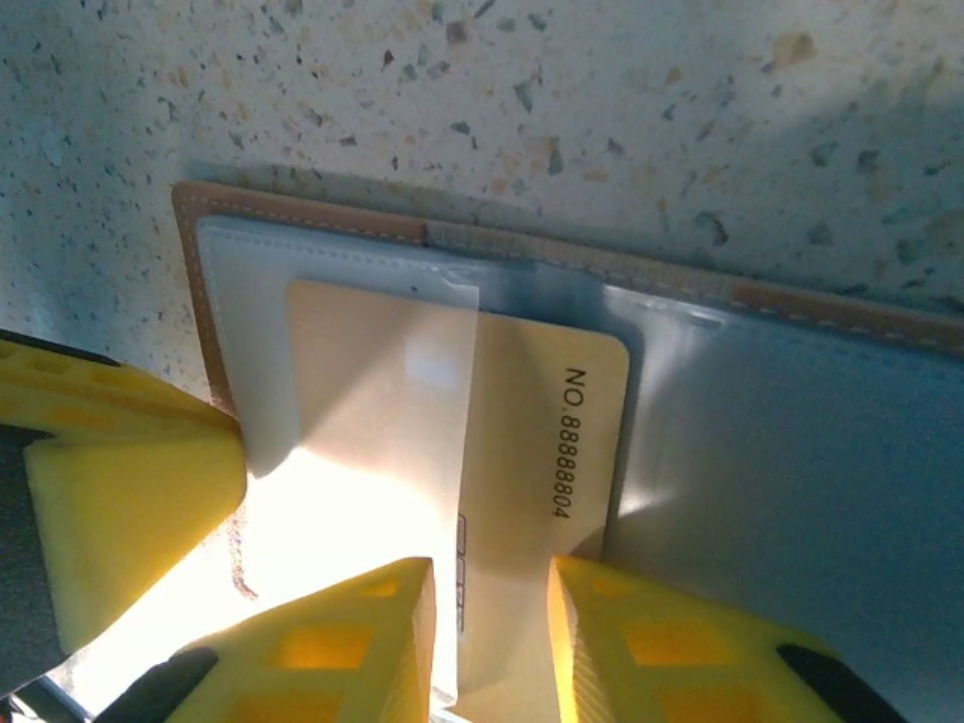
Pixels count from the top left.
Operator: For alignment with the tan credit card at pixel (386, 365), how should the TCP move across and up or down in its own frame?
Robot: 0.017 metres to the left, 0.031 metres up
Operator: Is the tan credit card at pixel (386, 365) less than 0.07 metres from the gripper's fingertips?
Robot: yep
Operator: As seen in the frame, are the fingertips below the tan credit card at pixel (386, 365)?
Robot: yep
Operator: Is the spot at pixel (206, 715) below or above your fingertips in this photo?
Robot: below
